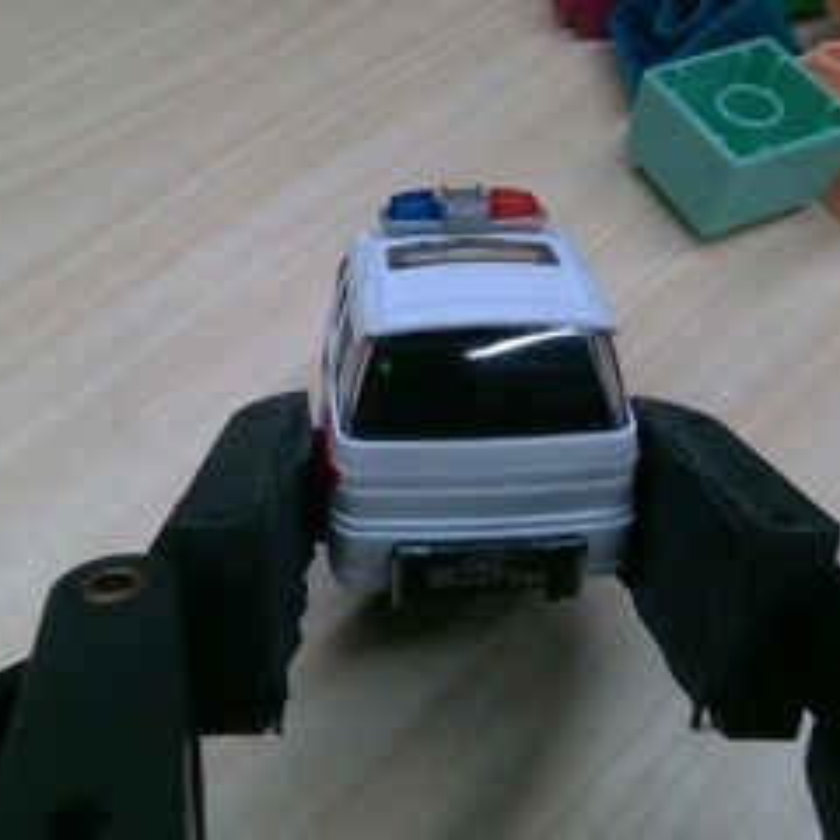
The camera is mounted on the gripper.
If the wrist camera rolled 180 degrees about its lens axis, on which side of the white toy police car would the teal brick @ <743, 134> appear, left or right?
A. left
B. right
A.
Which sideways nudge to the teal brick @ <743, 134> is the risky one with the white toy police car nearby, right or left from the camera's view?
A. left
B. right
A.
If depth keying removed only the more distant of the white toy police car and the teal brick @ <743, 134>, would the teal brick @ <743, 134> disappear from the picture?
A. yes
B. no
A.
